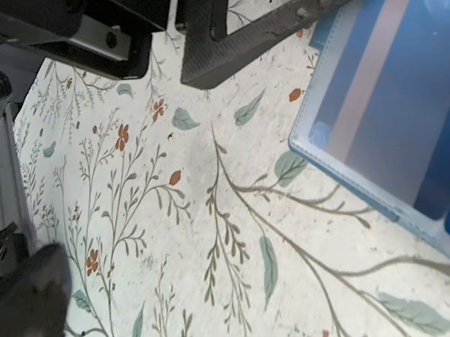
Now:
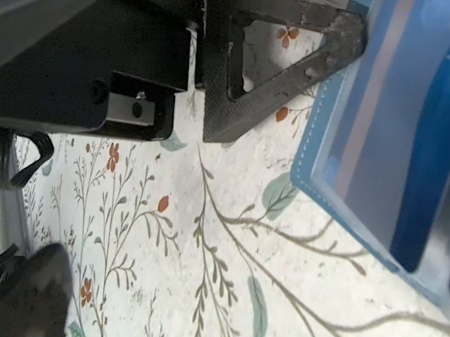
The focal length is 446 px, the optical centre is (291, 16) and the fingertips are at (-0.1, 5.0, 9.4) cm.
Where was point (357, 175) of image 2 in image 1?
[356, 143]
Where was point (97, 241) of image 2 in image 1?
[105, 215]
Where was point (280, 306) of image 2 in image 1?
[290, 260]
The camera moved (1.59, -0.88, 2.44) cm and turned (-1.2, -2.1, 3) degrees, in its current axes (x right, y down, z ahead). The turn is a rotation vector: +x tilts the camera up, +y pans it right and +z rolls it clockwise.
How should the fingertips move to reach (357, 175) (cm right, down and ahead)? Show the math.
In image 1: (356, 143)
Lens distortion: small
With the camera's turn undone = (356, 143) rotated by (1.2, 2.1, -3) degrees = (379, 130)
Disparity in y = 130 - 175 = -45 px
Pixels from centre = 130 - 16 = 114 px
Depth = (focal length * move down - pixels from centre * move ahead) / disparity = (446 * (-0.88) - 114 * 2.44) / (-45) = (-392.48 - 278.16) / (-45) = -670.64 / (-45) = 14.9 cm
Right of the camera ≈ 2.2 cm
Down from the camera ≈ 5.0 cm
Offset = (right, down, depth) - fingertips = (2.2, 5.0, 14.9) - (-0.1, 5.0, 9.4) = (2.3, 0.0, 5.5) cm
Is that point where the fingertips would close? no
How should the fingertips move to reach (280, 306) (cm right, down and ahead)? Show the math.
In image 1: (290, 260)
Lens distortion: small
With the camera's turn undone = (290, 260) rotated by (1.2, 2.1, -3) degrees = (319, 248)
Disparity in y = 248 - 306 = -58 px
Pixels from centre = 248 - 16 = 232 px
Depth = (focal length * move down - pixels from centre * move ahead) / disparity = (446 * (-0.88) - 232 * 2.44) / (-58) = (-392.48 - 566.08) / (-58) = -958.56 / (-58) = 16.5 cm
Right of the camera ≈ -0.4 cm
Down from the camera ≈ 10.1 cm
Offset = (right, down, depth) - fingertips = (-0.4, 10.1, 16.5) - (-0.1, 5.0, 9.4) = (-0.3, 5.1, 7.1) cm
Is that point where the fingertips would close? no
